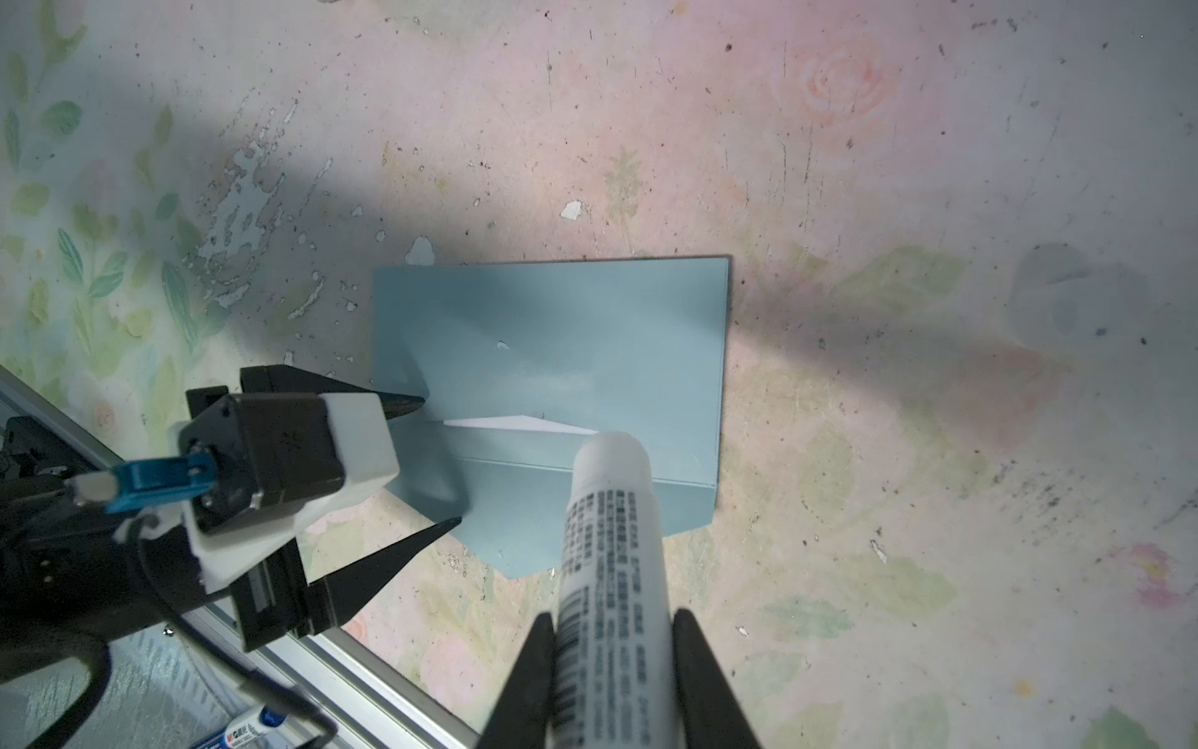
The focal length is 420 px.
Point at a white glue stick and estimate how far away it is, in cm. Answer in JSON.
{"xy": [613, 664], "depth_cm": 6.9}
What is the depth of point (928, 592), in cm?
20.3
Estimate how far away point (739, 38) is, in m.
0.208
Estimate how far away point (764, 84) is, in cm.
20.7
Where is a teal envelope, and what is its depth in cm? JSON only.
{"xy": [580, 344], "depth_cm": 23.8}
